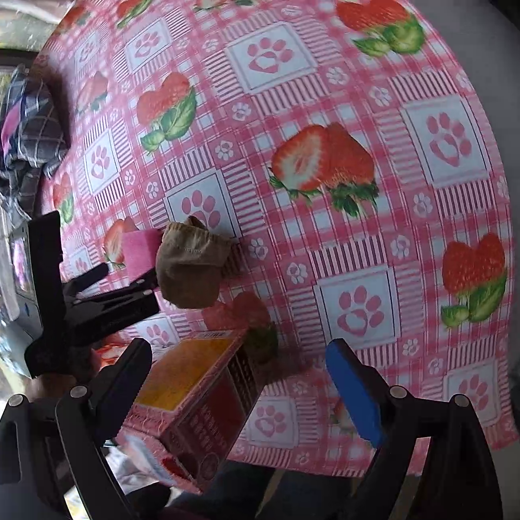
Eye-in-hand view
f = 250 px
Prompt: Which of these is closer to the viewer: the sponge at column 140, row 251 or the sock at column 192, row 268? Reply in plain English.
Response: Between the sponge at column 140, row 251 and the sock at column 192, row 268, the one closer to the camera is the sock.

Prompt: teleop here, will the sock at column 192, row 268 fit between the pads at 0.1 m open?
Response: yes

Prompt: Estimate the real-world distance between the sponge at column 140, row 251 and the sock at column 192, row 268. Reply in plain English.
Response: Measured point to point, the sponge at column 140, row 251 and the sock at column 192, row 268 are 80 mm apart.

